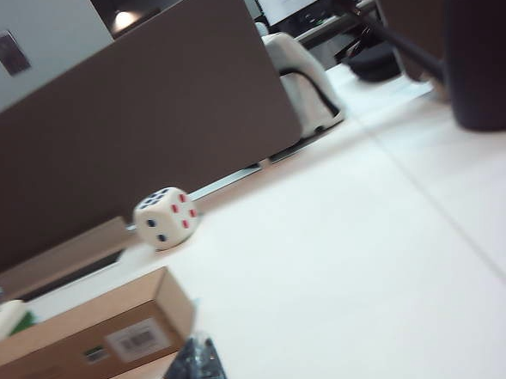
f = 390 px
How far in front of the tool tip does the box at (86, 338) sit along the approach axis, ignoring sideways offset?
approx. 207 millimeters
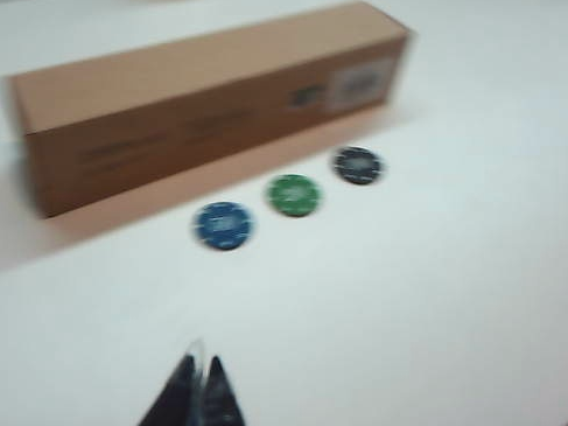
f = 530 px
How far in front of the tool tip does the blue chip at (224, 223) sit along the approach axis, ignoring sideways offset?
approx. 216 millimeters
